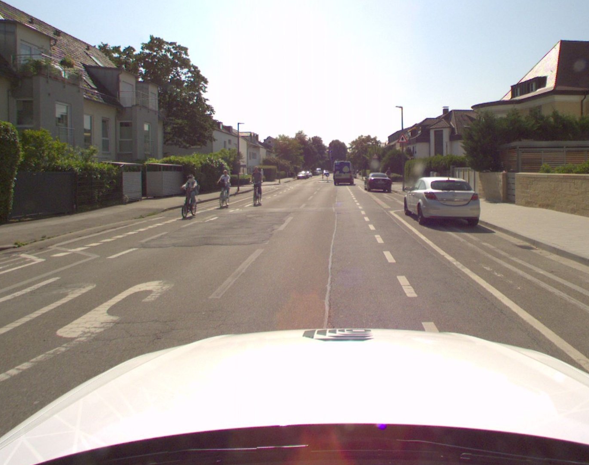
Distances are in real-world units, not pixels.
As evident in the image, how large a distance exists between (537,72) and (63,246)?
37.2 m

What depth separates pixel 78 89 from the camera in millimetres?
23076

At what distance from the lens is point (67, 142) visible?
74.7ft

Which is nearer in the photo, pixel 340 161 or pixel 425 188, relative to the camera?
pixel 425 188

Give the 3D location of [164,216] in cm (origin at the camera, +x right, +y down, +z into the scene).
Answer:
(-490, -70, 1662)

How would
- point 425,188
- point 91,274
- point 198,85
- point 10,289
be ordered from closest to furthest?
point 10,289
point 91,274
point 425,188
point 198,85

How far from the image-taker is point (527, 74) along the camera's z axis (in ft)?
112

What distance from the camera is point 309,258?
7444mm

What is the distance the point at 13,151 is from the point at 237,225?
8.13 m

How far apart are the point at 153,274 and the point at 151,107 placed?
32.1 metres

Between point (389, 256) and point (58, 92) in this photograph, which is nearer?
point (389, 256)

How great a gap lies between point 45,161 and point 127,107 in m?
12.9

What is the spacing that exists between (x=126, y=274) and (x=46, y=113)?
18105mm

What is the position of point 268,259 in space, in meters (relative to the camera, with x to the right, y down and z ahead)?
(-0.40, 0.43, 7.34)

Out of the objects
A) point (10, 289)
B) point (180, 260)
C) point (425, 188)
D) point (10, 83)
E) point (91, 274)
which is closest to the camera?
point (10, 289)

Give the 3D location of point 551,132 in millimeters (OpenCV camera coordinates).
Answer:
(12908, -4850, 19374)

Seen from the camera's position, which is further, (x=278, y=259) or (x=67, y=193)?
(x=67, y=193)

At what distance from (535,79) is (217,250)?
33.6m

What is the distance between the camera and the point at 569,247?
304 inches

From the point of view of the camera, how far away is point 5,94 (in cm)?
2036

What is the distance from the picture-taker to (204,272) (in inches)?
261

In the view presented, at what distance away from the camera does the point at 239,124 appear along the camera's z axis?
118 feet

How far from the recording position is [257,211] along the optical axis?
16.1 m
